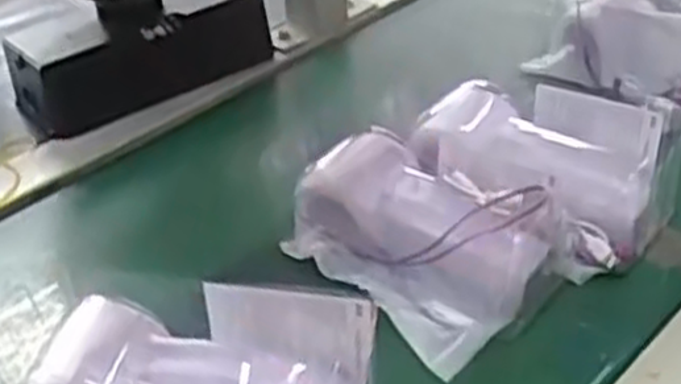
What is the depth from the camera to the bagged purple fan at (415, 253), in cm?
57.5
